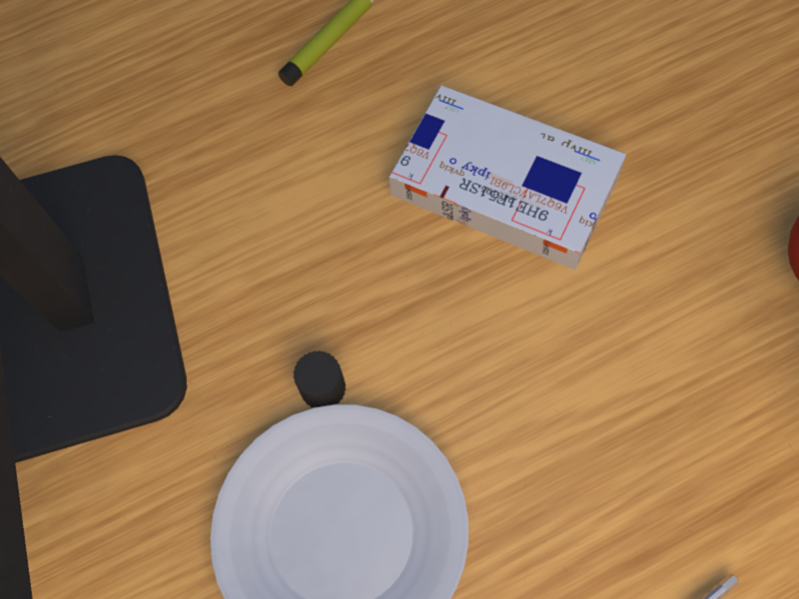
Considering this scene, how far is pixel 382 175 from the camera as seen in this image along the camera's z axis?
726mm

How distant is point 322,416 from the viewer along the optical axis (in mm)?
633

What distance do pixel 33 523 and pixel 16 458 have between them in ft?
0.149

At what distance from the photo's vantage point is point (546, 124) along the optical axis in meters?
0.736

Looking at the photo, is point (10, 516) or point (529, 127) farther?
point (529, 127)

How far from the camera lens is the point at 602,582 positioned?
59.9cm

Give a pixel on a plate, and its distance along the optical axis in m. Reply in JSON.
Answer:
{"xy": [340, 512], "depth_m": 0.621}

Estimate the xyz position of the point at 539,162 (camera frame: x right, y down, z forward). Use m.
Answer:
(0.102, -0.099, 0.689)

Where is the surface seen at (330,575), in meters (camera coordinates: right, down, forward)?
(-0.044, 0.176, 0.606)

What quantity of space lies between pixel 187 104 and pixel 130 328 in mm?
198

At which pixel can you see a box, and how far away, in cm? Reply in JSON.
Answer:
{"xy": [507, 176], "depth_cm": 68.6}

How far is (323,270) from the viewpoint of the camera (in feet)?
2.285

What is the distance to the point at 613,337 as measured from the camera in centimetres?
66.3

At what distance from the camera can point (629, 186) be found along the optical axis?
0.710 m

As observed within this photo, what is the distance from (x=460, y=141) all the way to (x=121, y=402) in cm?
30.5

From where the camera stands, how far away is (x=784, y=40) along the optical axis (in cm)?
75.5

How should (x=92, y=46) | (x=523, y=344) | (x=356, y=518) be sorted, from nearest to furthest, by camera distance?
(x=356, y=518), (x=523, y=344), (x=92, y=46)

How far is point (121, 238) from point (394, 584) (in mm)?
321

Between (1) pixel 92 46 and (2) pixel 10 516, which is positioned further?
(1) pixel 92 46
